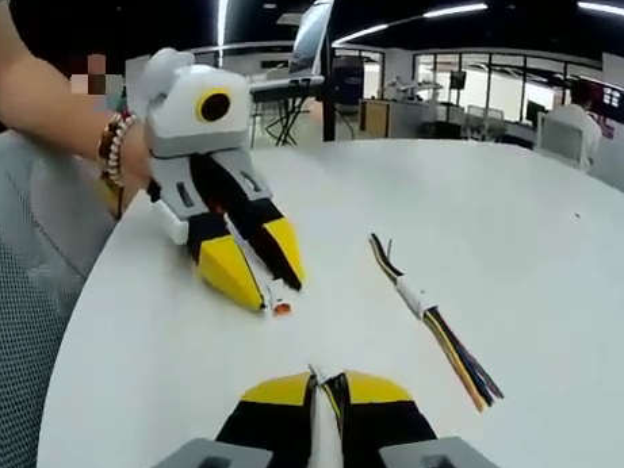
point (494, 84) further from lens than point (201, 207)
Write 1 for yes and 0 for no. 1
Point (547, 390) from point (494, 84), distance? My estimate is 6575mm.
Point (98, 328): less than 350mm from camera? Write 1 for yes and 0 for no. 1
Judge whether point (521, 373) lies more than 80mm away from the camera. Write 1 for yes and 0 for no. 1
